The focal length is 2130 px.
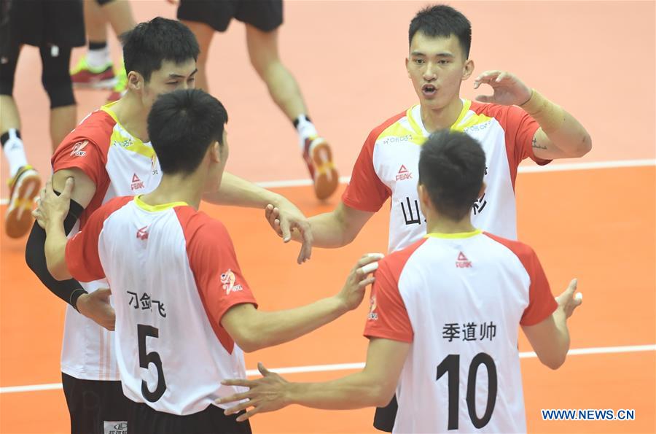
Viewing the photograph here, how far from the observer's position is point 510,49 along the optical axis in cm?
2394

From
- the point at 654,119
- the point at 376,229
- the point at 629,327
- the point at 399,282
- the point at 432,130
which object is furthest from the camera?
the point at 654,119

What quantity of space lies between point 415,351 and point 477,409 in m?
0.34

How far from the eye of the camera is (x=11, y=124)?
1766cm

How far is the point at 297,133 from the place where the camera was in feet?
64.3

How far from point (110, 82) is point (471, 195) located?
53.8 feet

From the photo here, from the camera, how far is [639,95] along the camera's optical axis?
21484mm

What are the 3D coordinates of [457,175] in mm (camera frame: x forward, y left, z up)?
(7203, -438, 141)

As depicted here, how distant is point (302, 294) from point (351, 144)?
5.04 m

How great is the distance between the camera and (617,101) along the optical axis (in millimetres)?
21266

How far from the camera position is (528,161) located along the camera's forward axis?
19219mm

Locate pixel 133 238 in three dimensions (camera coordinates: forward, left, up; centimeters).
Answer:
(771, 70, -8)

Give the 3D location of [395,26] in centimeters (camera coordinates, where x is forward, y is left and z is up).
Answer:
(2569, -81, 230)

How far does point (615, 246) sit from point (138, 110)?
754cm

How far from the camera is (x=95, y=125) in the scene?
9.26 m

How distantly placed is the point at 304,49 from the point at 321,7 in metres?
2.58

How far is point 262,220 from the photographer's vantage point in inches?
711

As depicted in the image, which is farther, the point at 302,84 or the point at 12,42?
the point at 302,84

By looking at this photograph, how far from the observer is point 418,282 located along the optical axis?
23.6 feet

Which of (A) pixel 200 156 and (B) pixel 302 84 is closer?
(A) pixel 200 156

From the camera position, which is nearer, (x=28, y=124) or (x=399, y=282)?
(x=399, y=282)

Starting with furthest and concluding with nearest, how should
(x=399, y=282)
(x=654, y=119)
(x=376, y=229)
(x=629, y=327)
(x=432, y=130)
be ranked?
(x=654, y=119) > (x=376, y=229) > (x=629, y=327) > (x=432, y=130) > (x=399, y=282)

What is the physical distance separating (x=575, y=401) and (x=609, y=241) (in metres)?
3.97
